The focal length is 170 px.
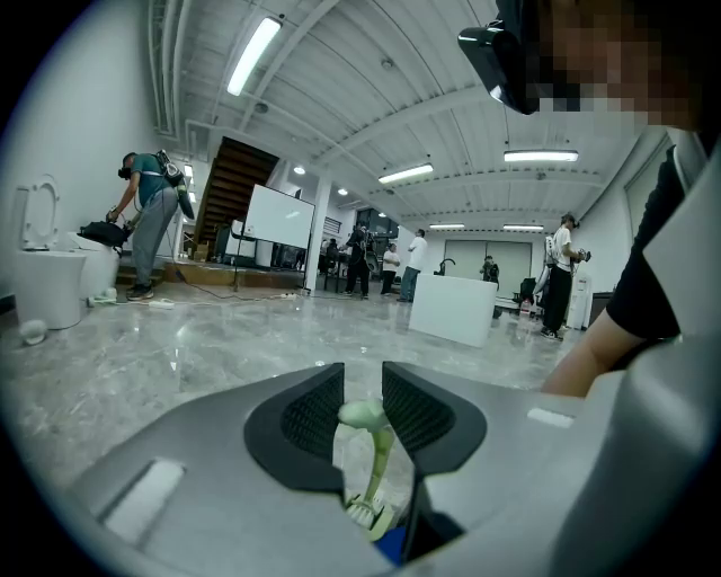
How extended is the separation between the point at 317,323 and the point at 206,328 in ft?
2.690

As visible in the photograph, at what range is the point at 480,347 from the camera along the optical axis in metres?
1.221

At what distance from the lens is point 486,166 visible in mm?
2393

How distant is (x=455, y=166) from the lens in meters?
2.677

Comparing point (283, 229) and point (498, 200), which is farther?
point (498, 200)

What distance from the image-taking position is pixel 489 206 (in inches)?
149.96

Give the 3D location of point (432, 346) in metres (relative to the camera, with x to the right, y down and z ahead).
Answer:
(0.530, 0.490, 1.202)

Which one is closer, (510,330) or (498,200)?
(510,330)

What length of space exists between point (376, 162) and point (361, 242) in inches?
68.29

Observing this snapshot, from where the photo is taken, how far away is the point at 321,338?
1.096 m

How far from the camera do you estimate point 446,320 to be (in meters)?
1.406

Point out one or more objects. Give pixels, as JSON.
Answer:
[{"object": "handle", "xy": [381, 445]}]

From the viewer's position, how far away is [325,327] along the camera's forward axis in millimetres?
1328

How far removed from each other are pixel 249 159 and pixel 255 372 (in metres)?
3.980

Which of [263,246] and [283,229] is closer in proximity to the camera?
[283,229]

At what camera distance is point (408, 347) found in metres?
1.139

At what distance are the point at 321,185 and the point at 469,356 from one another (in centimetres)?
381.9

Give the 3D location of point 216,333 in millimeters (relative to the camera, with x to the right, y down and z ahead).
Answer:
(-886, 306, 820)
